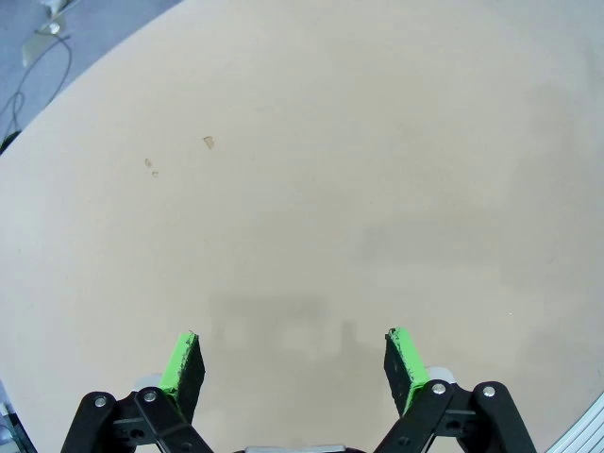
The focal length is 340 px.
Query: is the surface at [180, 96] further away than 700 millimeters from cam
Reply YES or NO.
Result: NO
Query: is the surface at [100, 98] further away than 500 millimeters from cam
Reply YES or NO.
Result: NO
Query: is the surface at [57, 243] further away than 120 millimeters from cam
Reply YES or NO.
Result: YES
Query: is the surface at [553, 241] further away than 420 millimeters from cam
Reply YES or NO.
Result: NO
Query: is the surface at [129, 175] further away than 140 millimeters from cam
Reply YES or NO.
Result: YES
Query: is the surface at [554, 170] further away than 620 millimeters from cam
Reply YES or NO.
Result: NO
